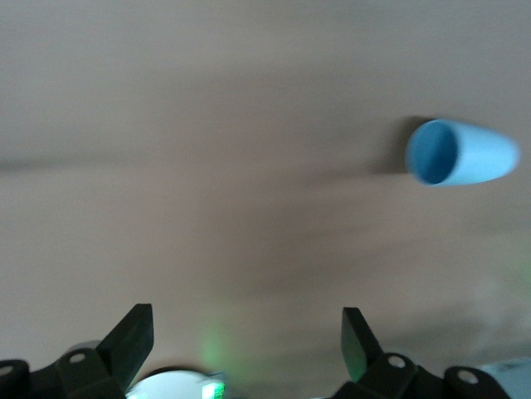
Prompt: Give the along-axis distance from the fingertip plane to the cup. Answer in millimeters. Format: JSON
Response: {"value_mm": 187}

Prompt: how much left or right till im lined up with the cup
Answer in millimeters. Format: JSON Use signs: + is right.
Response: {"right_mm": 217}

Prompt: Find the gripper-frame vertical offset from the pointing axis to the cup. Answer in millimeters. Format: JSON Count down as positive.
Response: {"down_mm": -99}

